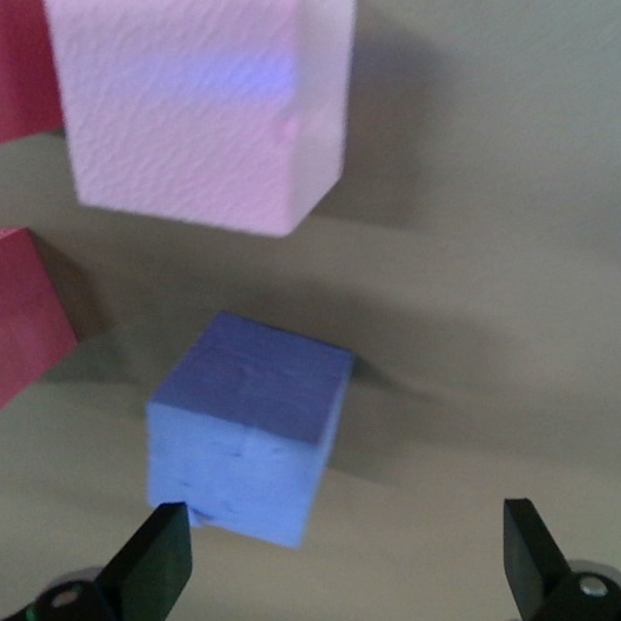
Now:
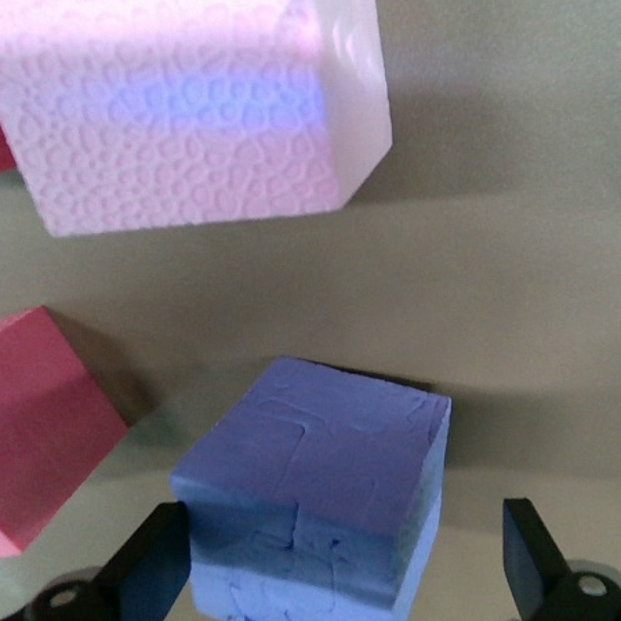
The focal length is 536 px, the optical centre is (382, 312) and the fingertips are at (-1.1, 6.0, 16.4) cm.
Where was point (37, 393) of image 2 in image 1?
[12, 300]
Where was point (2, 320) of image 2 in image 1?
out of view
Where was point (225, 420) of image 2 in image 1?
[186, 358]
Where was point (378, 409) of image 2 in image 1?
[299, 358]
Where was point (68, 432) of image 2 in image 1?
[32, 337]
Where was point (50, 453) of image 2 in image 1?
[16, 351]
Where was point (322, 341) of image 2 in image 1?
[257, 304]
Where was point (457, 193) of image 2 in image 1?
[381, 223]
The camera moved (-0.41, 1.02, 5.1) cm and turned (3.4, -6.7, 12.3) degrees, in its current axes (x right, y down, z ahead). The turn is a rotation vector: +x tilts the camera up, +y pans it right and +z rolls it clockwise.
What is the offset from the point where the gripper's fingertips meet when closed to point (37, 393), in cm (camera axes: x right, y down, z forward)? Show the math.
Same point in image 1: (12, 300)
Lens distortion: small
Without the rotation = (12, 300) rotated by (-3.4, 6.7, -12.3) degrees = (105, 399)
Parallax in x = 105 - 37 = 68 px
Pixels from centre = 105 - 382 = -277 px
Depth = (focal length × move right - pixels from centre × move ahead) / parallax = (536 × (-0.41) - (-277) × 5.1) / 68 = (-219.76 - (-1412.7)) / 68 = 1192.94 / 68 = 17.5 cm
Right of the camera = (x - centre x) × depth / focal length = (37 - 382) × 17.5 / 536 = -11.3 cm
Down from the camera = (y - centre y) × depth / focal length = (393 - 312) × 17.5 / 536 = 2.6 cm
From the fingertips = (right, down, depth) - fingertips = (-11.3, 2.6, 17.5) - (-1.1, 6.0, 16.4) = (-10.2, -3.4, 1.1) cm
Between the fingers? no
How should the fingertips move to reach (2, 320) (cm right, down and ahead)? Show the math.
Same point in image 1: out of view, so can't triangulate
Depth by eye ≈ 18.9 cm
Right of the camera ≈ -13.6 cm
Down from the camera ≈ 0.3 cm
From the fingertips = (right, down, depth) - fingertips = (-13.6, 0.3, 18.9) - (-1.1, 6.0, 16.4) = (-12.5, -5.7, 2.5) cm
Between the fingers? no
